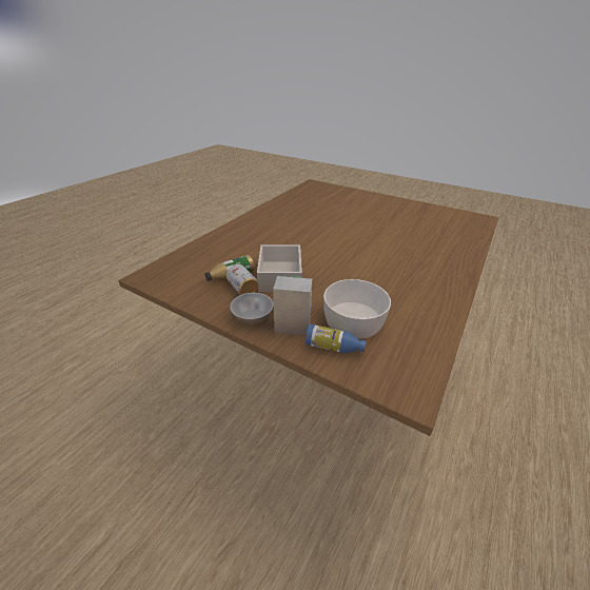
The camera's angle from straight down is 54°.
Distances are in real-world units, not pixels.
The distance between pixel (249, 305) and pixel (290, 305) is 20.2 cm.
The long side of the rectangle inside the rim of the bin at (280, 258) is 18.4 cm.
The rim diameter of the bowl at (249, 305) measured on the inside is 12.4 cm.
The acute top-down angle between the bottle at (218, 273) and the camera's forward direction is 55°.
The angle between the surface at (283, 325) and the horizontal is 90°.
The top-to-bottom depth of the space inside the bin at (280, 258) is 7.1 cm.
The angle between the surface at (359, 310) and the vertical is 89°.
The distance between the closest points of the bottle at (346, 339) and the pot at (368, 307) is 1.5 cm.
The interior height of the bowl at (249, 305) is 4.3 cm.
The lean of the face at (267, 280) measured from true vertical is 0°.
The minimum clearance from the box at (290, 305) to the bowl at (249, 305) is 1.4 cm.
